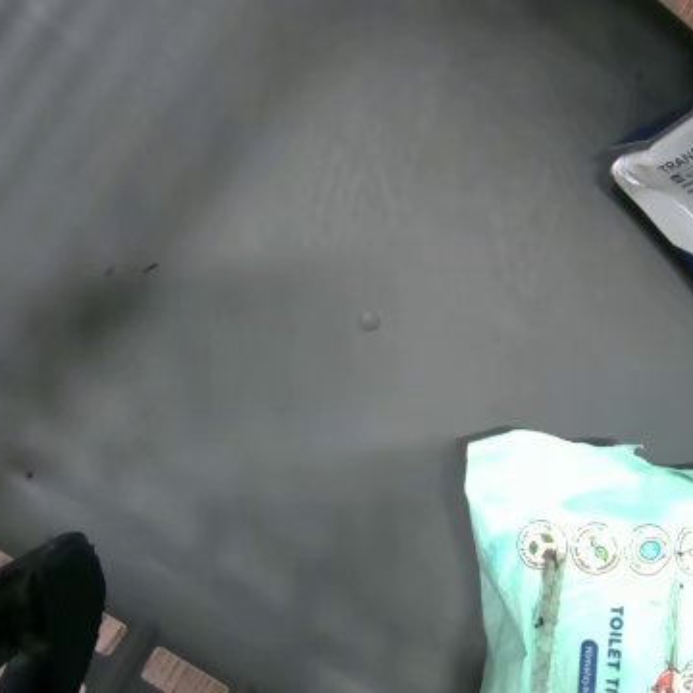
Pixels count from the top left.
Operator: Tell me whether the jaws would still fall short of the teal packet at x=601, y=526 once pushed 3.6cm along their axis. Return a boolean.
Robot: true
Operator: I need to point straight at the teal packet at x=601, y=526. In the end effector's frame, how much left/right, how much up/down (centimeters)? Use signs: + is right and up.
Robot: [5.1, -5.4]
